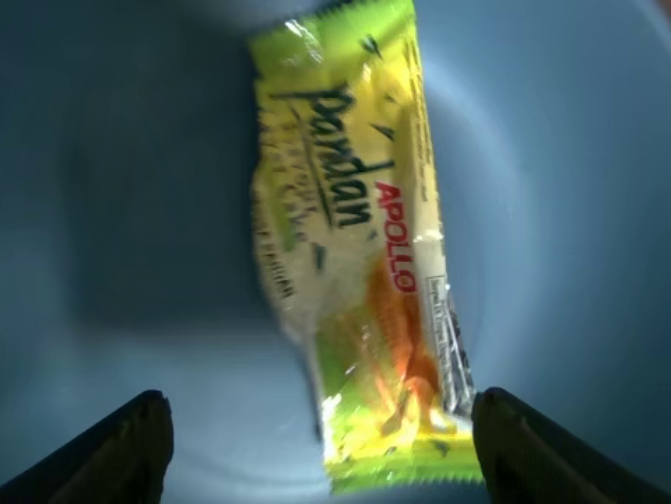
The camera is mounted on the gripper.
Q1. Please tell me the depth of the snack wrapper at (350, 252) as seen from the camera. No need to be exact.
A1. around 120mm

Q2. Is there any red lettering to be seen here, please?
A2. Yes, there is.

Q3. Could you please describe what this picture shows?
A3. A yellow and green Apollo pandan snack packet lies on a smooth blue surface, with two dark gripper fingers visible at the bottom of the view.

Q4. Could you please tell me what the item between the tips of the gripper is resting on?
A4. A smooth blue surface.

